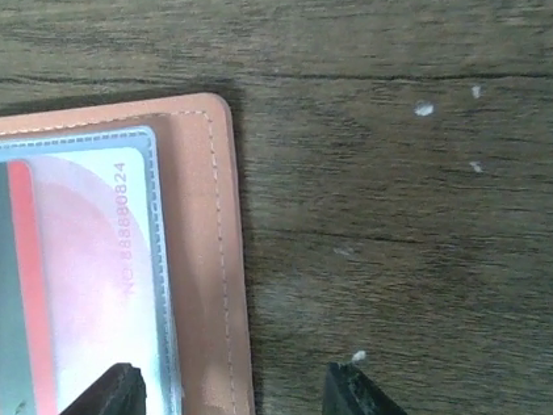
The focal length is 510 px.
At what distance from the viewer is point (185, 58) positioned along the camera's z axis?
0.348ft

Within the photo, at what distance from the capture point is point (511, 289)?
0.098 metres

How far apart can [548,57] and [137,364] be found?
98mm

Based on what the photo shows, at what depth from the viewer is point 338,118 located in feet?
0.332

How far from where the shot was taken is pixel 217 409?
11.0 centimetres

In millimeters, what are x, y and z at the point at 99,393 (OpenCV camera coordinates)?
(-27, 28, 76)

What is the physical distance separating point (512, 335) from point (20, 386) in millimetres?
106

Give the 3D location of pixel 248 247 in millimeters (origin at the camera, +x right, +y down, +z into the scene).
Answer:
(-6, 8, 108)

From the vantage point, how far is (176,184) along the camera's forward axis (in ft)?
0.343

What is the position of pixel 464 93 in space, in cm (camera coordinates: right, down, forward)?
(3.4, -2.0, 9.6)

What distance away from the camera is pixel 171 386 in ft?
0.354

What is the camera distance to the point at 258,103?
0.104 meters

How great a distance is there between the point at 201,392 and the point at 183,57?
7.2 cm

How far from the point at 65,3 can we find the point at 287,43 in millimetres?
52

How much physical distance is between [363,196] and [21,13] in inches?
3.45

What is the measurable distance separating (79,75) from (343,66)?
58 millimetres

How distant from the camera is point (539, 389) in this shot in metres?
0.099

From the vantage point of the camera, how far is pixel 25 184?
0.108m
